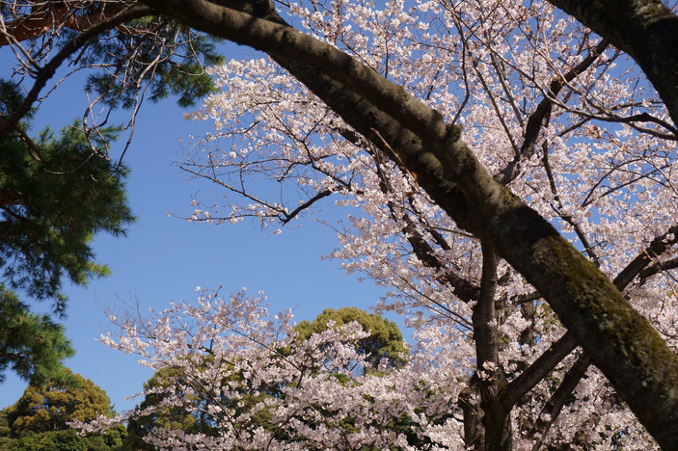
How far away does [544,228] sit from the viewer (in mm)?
1923

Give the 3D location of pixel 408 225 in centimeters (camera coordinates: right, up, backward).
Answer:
(55, 0, -516)

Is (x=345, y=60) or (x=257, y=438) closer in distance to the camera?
(x=345, y=60)

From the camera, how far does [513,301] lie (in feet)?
16.6

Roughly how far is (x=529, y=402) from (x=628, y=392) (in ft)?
13.5

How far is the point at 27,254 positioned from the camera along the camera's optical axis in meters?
7.37

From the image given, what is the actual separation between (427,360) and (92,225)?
12.4 feet

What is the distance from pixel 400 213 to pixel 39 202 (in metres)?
3.55

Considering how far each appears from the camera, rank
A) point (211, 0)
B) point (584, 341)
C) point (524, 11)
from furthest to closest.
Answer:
point (524, 11) → point (211, 0) → point (584, 341)

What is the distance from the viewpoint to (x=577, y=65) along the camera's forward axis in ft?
15.2

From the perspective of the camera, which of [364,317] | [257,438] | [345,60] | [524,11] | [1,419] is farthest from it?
[1,419]

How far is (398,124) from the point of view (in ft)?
7.47

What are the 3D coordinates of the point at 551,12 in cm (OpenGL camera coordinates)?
(183, 184, -571)

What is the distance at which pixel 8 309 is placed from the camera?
707 centimetres

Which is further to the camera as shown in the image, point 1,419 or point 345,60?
point 1,419

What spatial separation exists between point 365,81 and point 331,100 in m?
0.25

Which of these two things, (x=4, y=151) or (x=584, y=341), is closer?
(x=584, y=341)

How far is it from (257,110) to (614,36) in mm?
4840

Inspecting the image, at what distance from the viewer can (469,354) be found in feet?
21.1

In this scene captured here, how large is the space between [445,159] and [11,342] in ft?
21.7

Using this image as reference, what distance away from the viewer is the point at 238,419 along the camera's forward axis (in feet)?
19.6

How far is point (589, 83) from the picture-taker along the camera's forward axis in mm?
4903

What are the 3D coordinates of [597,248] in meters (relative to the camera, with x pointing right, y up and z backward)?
(2.28, -0.20, -5.76)
